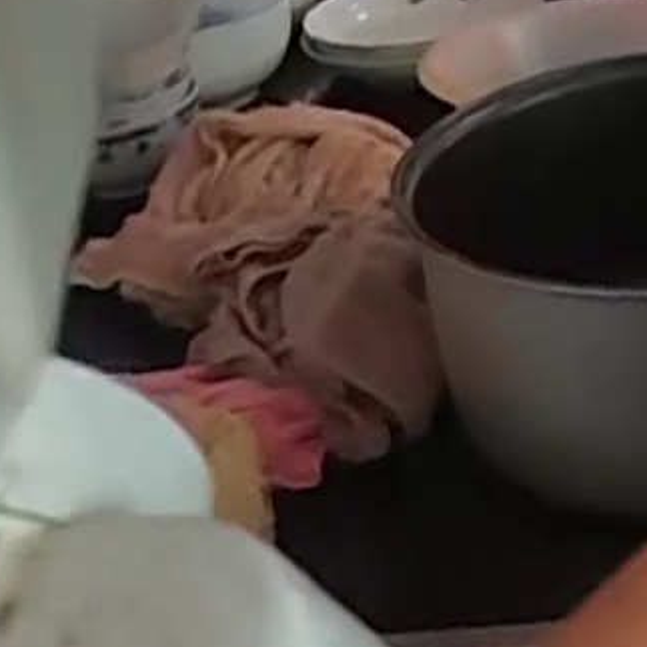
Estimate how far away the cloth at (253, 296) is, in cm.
62.8
